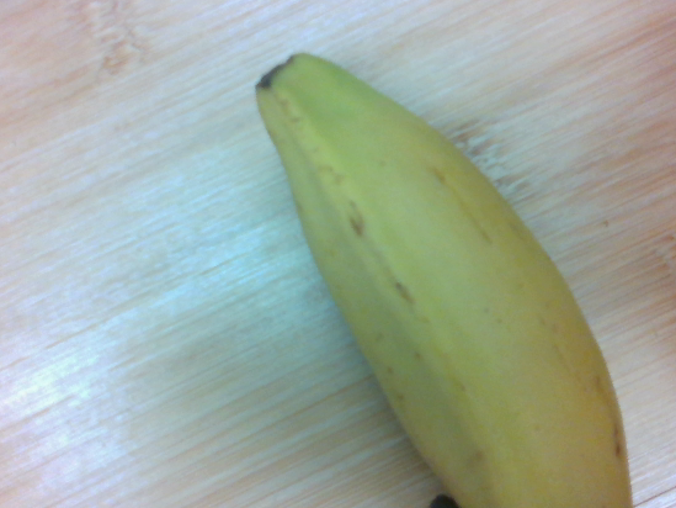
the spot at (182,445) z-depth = 6 inches
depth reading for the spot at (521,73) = 5 inches
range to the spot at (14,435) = 5 inches
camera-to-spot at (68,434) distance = 5 inches
